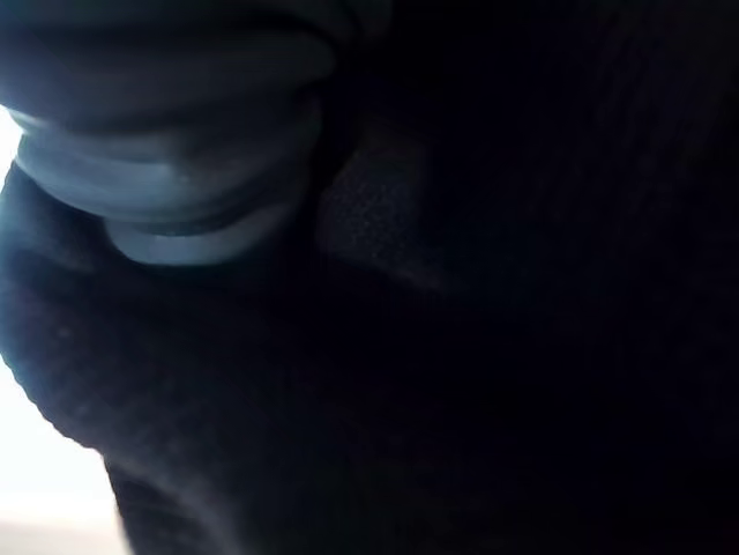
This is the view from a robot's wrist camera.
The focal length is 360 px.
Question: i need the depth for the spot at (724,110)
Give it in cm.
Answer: approximately 6.1 cm

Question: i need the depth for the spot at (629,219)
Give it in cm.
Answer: approximately 7.3 cm

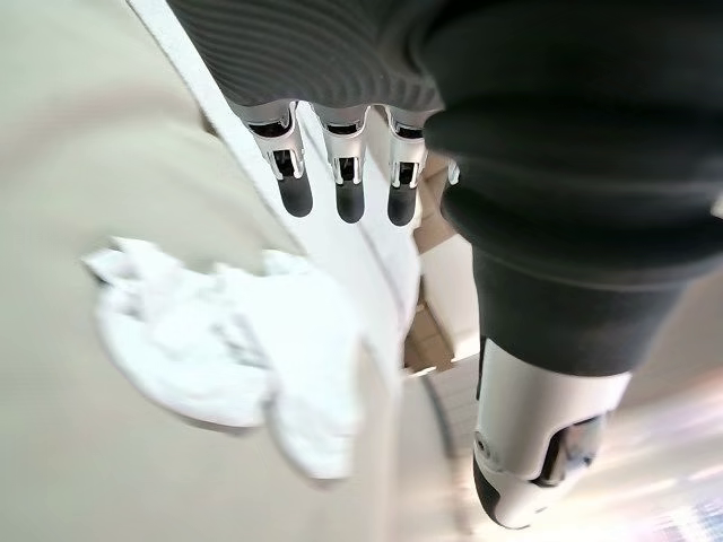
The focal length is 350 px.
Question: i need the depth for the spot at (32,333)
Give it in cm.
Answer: approximately 19.0 cm

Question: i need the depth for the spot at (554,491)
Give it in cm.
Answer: approximately 8.6 cm

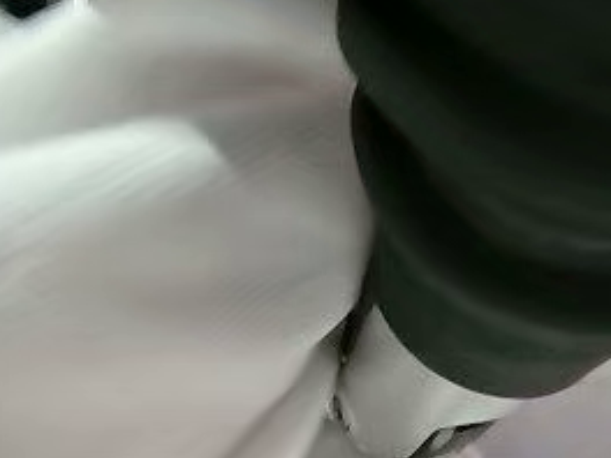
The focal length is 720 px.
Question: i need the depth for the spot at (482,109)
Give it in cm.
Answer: approximately 6.1 cm

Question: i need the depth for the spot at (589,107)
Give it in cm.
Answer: approximately 5.8 cm

